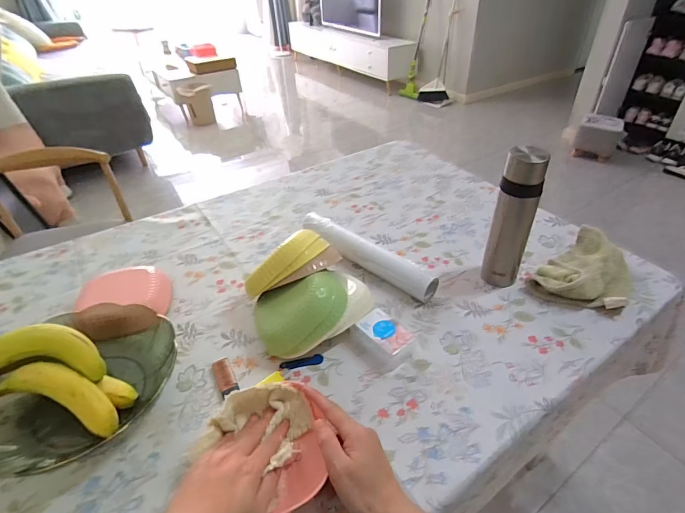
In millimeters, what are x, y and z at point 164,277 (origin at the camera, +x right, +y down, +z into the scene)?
(-311, 37, 710)

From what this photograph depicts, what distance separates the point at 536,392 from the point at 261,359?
1.286 ft

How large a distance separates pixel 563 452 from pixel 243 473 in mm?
1129

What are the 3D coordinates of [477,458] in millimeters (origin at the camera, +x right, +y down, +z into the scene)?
(160, 239, 448)

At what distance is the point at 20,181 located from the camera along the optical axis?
6.590ft

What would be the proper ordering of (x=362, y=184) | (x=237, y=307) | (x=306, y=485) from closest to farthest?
(x=306, y=485)
(x=237, y=307)
(x=362, y=184)

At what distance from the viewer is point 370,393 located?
0.526 meters

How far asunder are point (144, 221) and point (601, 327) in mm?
919

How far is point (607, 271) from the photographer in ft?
2.242

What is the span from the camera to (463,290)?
673mm

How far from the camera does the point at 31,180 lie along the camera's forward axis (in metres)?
2.026

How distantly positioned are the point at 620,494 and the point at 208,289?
116.0 cm

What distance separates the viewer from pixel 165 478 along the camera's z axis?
46.4 cm

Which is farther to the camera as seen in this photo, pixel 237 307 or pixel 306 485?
pixel 237 307

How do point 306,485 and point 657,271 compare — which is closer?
point 306,485

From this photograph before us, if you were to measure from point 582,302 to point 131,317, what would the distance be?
0.710 metres

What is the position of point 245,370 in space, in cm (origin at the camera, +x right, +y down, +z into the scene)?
(-13.8, 16.4, 57.0)

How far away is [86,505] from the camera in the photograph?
17.74 inches

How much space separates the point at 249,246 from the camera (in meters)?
0.800

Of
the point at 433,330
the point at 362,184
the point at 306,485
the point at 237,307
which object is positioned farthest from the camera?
the point at 362,184

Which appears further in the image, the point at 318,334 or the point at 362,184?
the point at 362,184

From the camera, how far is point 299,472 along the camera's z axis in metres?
0.438

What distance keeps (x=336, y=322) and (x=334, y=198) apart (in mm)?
449
